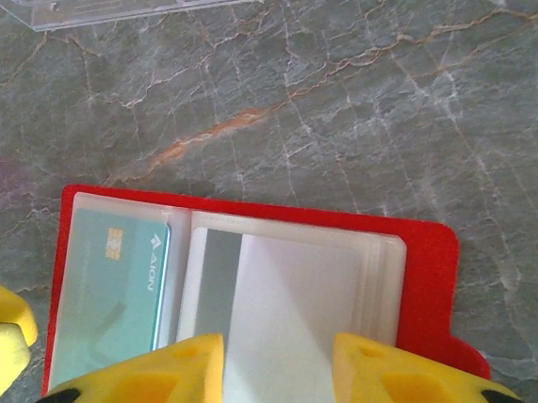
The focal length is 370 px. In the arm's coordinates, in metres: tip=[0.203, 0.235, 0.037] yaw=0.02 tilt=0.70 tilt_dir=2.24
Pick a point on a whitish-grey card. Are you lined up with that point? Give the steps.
Whitish-grey card: pixel (293, 300)
Going straight down, the gripper lands at: (293, 343)
Gap right in the image ≈ -0.001 m
Gap up in the image ≈ 0.011 m
Image right, in the arm's axes = (cos(yaw), sin(yaw)) = (cos(0.02), sin(0.02)) = (1.000, 0.020)
Image up, in the arm's axes = (-sin(yaw), cos(yaw)) = (-0.020, 1.000)
Move = gap right · image right + gap up · image up = -0.001 · (1.000, 0.020) + 0.011 · (-0.020, 1.000) = (-0.001, 0.011) m
Target = tip + move = (0.203, 0.235) + (-0.001, 0.011) = (0.202, 0.246) m
Length of the move = √((-0.001)² + 0.011²) = 0.011 m
Lined up (within 0.02 m)? 0.011 < 0.02, so yes
